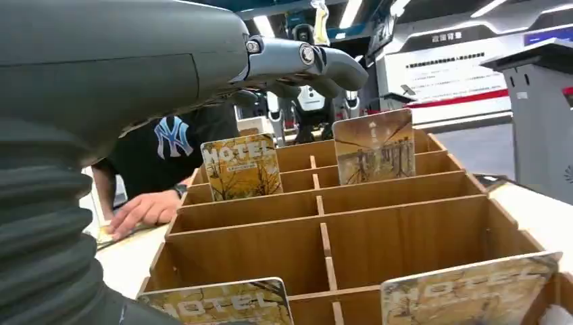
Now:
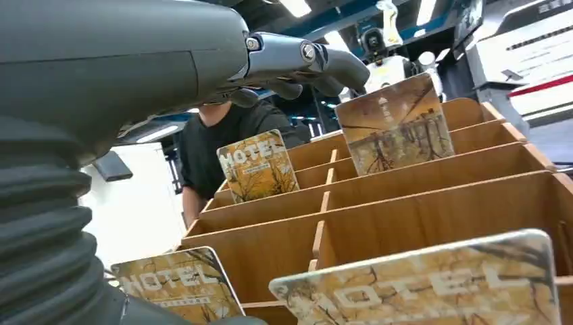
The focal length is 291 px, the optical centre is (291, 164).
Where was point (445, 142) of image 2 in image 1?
[411, 164]
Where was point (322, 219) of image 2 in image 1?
[323, 222]
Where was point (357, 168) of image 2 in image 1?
[340, 176]
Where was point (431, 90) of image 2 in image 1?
[408, 122]
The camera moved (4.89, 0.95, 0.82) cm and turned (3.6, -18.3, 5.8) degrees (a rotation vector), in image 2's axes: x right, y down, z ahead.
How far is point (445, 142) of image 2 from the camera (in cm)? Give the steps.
Match in image 1: (411, 164)
Lens distortion: small
Without the rotation = (411, 164) rotated by (-3.6, 18.3, -5.8) degrees = (542, 164)
Shift in x = 542 - 445 = 97 px
Pixels from centre = 542 - 291 = 251 px
Depth = (focal length · move right - pixels from centre · move ahead) / shift = (291 · 4.89 - 251 · 0.82) / 97 = (1422.99 - 205.82) / 97 = 1217.17 / 97 = 12.5 cm
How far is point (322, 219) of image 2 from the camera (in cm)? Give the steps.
Match in image 1: (323, 222)
Lens distortion: small
Without the rotation = (323, 222) rotated by (-3.6, 18.3, -5.8) degrees = (433, 239)
Shift in x = 433 - 322 = 111 px
Pixels from centre = 433 - 291 = 142 px
Depth = (focal length · move right - pixels from centre · move ahead) / shift = (291 · 4.89 - 142 · 0.82) / 111 = (1422.99 - 116.44) / 111 = 1306.55 / 111 = 11.8 cm
